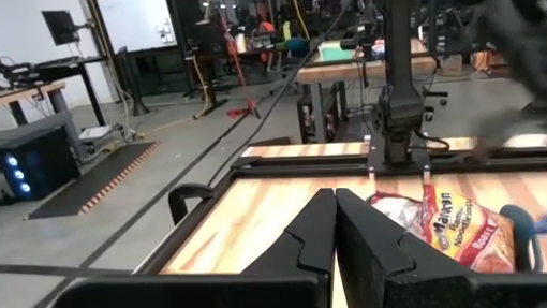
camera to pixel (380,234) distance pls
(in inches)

I'd say 2.9 in.

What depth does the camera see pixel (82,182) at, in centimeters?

Close to 324.9 cm.

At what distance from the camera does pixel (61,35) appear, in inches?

I'd say 133.3 in.

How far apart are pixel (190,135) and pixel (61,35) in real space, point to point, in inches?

Just about 60.1 in.

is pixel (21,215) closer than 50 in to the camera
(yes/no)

no

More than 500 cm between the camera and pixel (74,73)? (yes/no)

no

